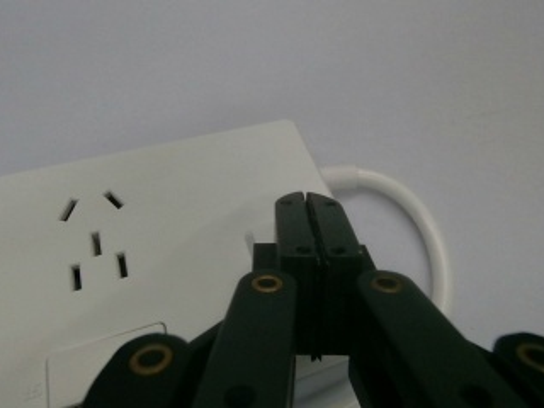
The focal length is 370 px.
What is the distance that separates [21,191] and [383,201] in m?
0.134

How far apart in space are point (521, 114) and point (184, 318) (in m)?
0.196

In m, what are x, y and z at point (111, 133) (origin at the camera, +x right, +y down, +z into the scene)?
(-0.073, -0.032, 0.166)

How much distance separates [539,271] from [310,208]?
11.0 cm

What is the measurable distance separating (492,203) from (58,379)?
0.559ft

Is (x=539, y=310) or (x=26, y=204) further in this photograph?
(x=539, y=310)

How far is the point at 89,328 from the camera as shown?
97 millimetres

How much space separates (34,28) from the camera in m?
0.201

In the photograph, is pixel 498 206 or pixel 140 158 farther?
pixel 498 206

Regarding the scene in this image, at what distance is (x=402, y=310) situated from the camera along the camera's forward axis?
0.065 meters

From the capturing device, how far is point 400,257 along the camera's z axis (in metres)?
0.144

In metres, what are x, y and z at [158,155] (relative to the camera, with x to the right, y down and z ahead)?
(-0.040, -0.017, 0.129)

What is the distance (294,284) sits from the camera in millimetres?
72

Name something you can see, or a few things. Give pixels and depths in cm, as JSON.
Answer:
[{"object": "power strip", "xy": [75, 281], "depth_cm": 10.5}]

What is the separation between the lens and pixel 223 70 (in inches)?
7.62

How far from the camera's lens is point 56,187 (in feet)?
0.389

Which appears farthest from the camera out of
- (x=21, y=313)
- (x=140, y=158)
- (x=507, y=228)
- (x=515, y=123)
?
(x=515, y=123)

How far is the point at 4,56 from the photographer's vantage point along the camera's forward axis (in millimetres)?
187
